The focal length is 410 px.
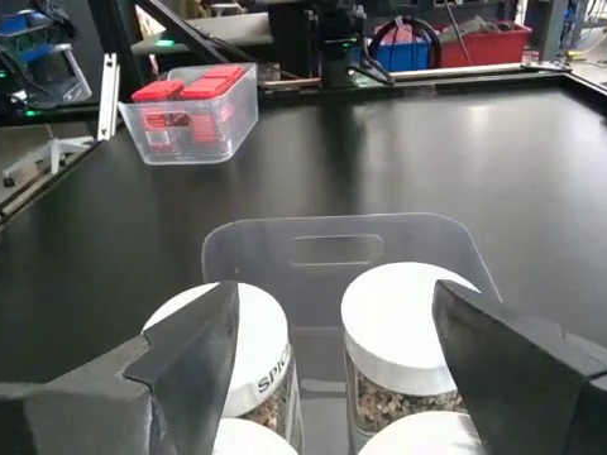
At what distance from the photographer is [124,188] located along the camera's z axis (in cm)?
47.2

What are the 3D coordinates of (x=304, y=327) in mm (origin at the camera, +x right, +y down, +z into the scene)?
(0, 65, 266)

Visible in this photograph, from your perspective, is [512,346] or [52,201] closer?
[512,346]

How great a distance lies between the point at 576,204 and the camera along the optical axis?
0.356 m

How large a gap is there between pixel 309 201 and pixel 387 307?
0.290 meters

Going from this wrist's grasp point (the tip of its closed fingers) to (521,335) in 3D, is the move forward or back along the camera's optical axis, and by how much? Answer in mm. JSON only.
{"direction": "back", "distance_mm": 37}

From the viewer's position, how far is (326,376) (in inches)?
9.33

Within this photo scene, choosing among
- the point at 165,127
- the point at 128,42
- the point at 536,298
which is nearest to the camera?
the point at 536,298

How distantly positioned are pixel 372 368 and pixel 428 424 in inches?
0.89

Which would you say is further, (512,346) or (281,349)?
(281,349)

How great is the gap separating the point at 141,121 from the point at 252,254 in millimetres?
349

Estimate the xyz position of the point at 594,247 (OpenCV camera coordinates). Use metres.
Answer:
(0.220, 0.015, 0.306)

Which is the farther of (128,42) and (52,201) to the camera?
(128,42)

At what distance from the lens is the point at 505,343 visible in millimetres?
75

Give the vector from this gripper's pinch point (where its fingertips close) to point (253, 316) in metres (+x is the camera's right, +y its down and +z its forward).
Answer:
(-0.026, 0.009, 0.017)

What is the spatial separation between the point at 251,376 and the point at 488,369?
6.0 centimetres

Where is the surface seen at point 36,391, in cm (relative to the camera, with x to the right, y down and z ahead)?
(-2.6, 1.6, 3.9)

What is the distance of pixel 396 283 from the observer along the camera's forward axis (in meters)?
0.132

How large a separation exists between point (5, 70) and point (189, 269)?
713 millimetres

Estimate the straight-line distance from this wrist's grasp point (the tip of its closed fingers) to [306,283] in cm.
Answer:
14.4

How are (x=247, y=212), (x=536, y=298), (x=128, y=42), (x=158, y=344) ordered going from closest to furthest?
(x=158, y=344) → (x=536, y=298) → (x=247, y=212) → (x=128, y=42)

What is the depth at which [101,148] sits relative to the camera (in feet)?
1.933

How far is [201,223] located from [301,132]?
23.9 cm

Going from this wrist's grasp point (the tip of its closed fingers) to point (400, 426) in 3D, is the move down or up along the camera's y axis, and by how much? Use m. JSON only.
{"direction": "down", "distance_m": 0.028}

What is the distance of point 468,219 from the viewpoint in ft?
1.156

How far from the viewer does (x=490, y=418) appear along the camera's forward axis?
8.0cm

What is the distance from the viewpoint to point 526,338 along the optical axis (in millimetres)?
71
